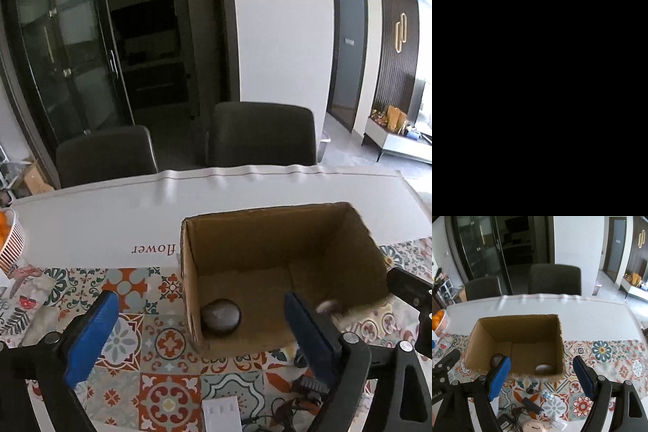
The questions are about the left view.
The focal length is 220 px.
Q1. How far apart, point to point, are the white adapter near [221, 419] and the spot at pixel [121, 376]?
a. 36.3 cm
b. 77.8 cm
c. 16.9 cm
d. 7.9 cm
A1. c.

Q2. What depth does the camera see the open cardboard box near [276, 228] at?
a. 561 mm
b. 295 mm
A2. b.

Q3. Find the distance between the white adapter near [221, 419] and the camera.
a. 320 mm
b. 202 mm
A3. b.

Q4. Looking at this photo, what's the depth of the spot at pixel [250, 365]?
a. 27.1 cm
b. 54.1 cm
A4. a.

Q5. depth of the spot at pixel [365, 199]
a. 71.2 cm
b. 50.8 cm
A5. b.

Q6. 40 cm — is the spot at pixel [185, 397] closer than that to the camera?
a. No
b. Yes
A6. b.

